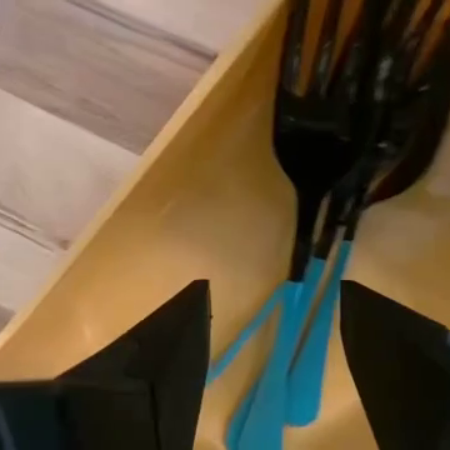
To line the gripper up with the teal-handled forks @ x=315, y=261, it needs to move 18 mm right.
